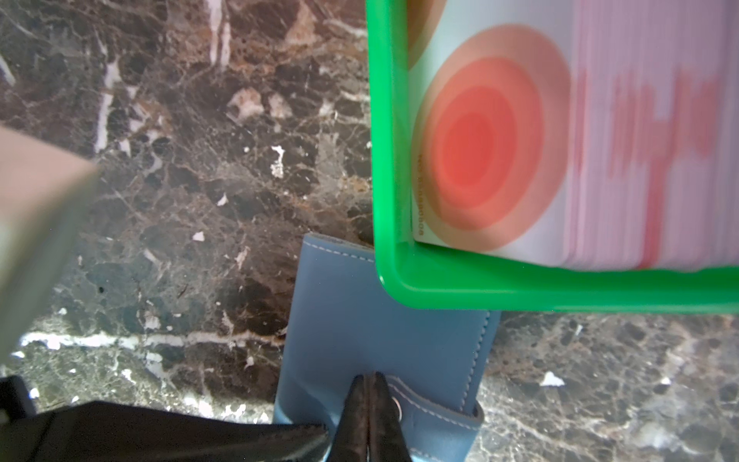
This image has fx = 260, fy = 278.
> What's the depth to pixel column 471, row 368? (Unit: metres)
Roughly 0.09 m from the viewpoint.
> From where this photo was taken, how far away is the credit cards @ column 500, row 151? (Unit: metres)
Depth: 0.06 m.
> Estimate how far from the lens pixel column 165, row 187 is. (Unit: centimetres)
I'd say 12 cm.
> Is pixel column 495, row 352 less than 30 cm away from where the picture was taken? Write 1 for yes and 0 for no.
1
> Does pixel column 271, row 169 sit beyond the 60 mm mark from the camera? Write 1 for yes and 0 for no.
1
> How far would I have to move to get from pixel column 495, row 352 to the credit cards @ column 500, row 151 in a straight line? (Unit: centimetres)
About 8 cm.
